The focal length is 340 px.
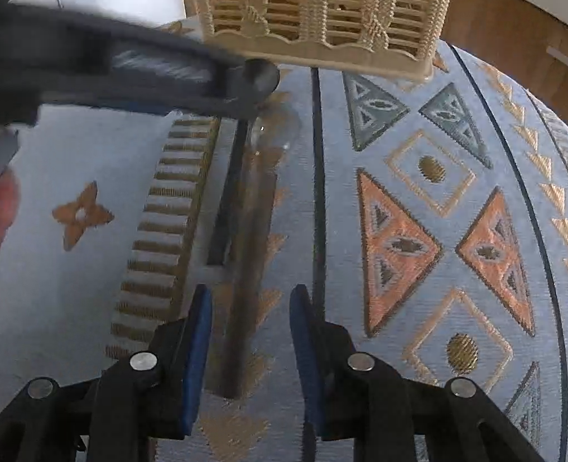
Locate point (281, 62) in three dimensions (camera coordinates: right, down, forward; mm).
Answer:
(0, -122, 229)

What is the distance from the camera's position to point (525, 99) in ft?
0.717

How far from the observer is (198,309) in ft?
0.333

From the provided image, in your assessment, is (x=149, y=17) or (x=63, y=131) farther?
(x=149, y=17)

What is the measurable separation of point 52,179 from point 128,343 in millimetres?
120

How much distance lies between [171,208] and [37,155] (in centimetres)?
12.1

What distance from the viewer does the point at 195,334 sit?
91mm

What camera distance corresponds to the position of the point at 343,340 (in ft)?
0.305

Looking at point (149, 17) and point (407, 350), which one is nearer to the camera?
point (407, 350)

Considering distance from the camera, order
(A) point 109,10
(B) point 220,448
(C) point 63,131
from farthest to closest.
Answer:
(A) point 109,10 → (C) point 63,131 → (B) point 220,448

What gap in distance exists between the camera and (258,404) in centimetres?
11.9

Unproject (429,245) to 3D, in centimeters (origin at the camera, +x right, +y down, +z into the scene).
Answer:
(7.0, 0.7, 15.5)

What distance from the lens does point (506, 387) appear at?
4.65 inches

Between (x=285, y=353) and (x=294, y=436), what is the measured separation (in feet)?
0.110

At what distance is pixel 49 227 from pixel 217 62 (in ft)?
0.455

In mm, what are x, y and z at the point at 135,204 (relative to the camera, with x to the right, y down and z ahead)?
(-76, -14, 166)

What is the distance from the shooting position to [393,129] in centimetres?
19.4

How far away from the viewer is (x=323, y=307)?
14.0 centimetres

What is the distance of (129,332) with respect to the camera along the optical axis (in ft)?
0.431

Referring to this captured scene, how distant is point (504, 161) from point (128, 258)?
0.736ft

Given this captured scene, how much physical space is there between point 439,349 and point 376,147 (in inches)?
4.44

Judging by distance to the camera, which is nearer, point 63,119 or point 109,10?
point 63,119

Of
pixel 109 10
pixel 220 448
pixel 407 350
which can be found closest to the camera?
pixel 220 448
